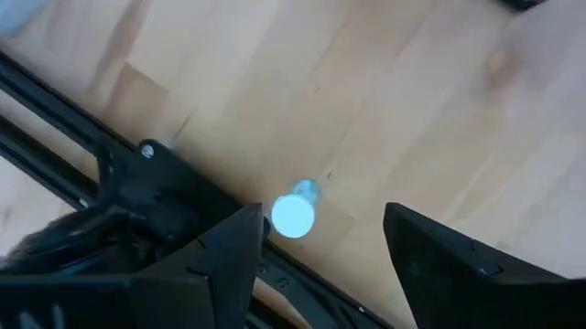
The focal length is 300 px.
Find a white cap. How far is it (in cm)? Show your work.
Location: (294, 211)
Edges: (273, 206), (311, 225)
Size in pixels = √((311 - 273)² + (225 - 206)²) = 42 px
Physical size ≈ 2.7 cm
Distance = focal length · physical size / size in pixels = 300 · 2.7 / 42 = 19.3 cm
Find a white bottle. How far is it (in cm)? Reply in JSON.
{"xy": [16, 18], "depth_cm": 25.5}
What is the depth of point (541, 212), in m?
0.21
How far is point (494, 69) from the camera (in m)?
0.20
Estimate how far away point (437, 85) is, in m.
0.21
